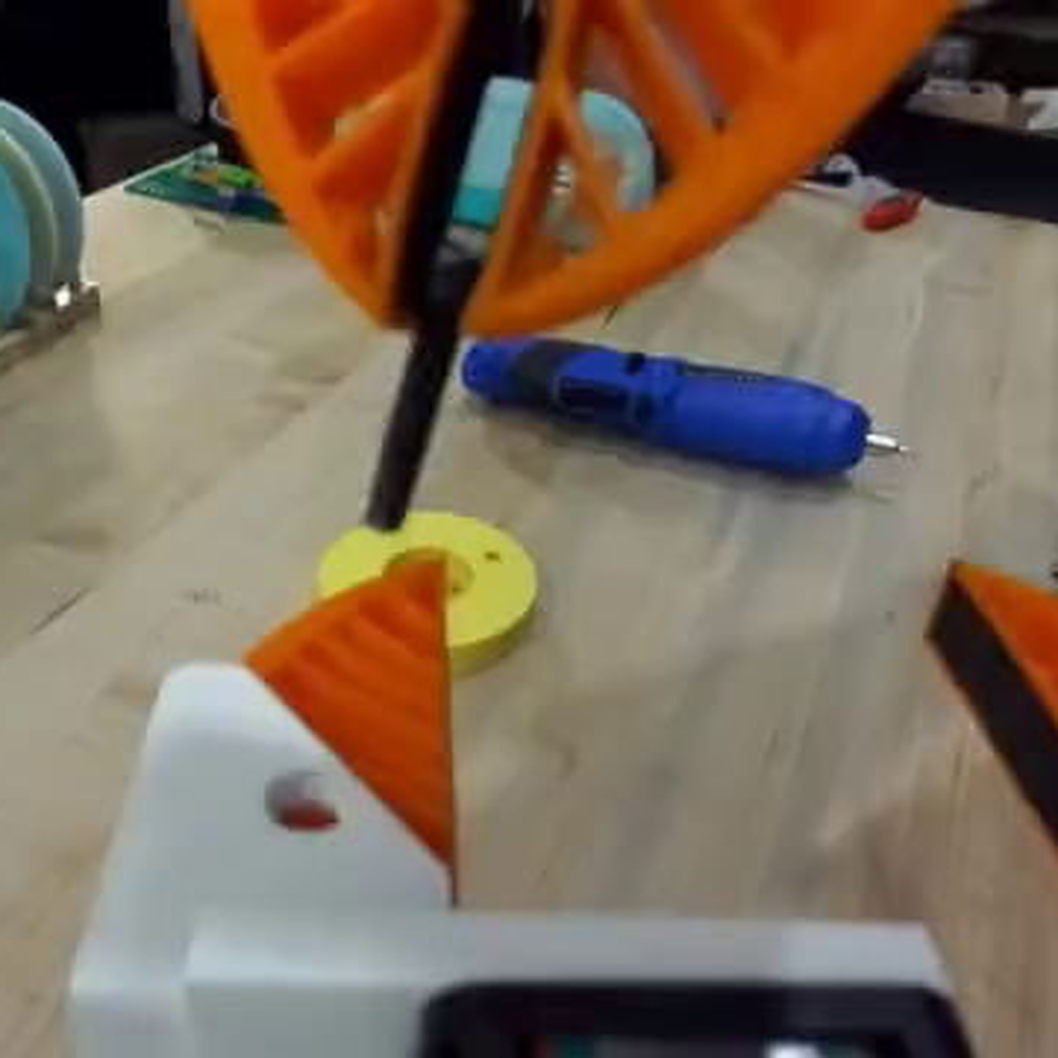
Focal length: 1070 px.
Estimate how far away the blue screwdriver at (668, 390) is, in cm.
52.4
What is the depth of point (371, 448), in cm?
54.1
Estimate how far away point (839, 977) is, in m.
0.10
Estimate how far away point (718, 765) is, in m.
0.38
